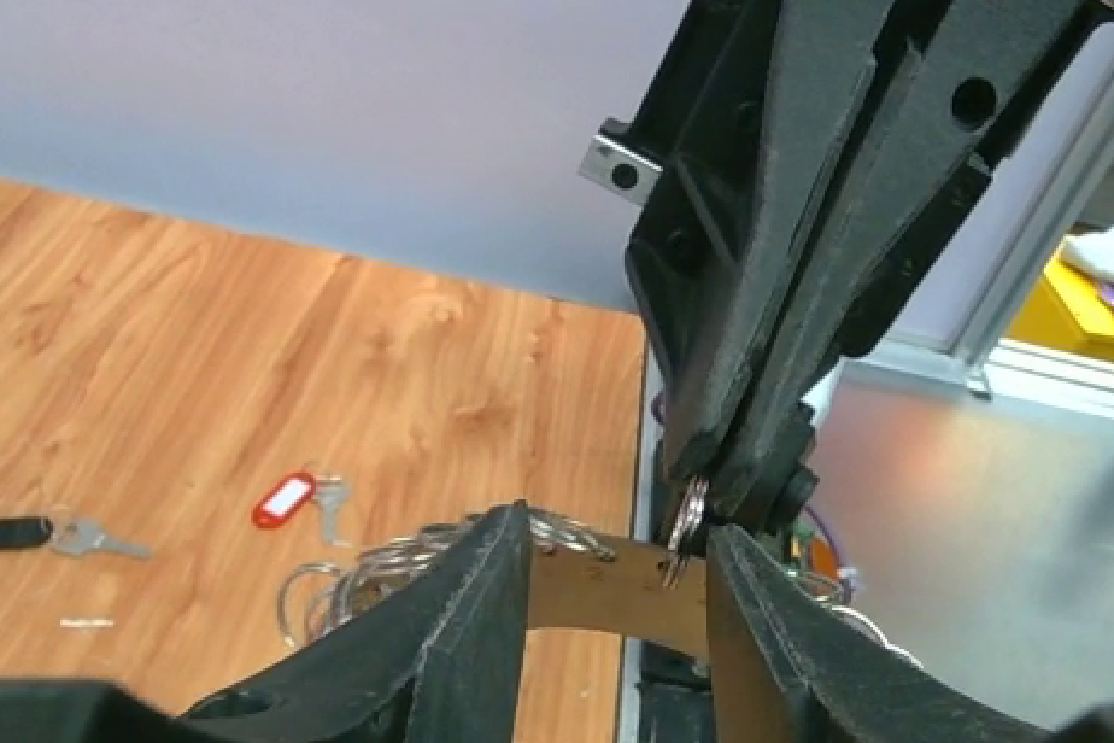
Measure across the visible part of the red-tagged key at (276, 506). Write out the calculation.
Actual size: about 4.8 cm
Opposite edges: (258, 525), (310, 473)
Size in pixels = sqrt((310 - 258)^2 + (525 - 473)^2) = 74 px
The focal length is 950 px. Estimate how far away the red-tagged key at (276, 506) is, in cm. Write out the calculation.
Distance from the camera = focal length * actual size / size in pixels = 950 * 4.8 / 74 = 61.6 cm
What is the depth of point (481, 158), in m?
0.782
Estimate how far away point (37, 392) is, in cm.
61.0
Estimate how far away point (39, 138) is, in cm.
79.5
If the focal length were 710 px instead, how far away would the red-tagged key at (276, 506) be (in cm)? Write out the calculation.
Distance from the camera = focal length * actual size / size in pixels = 710 * 4.8 / 74 = 46.1 cm
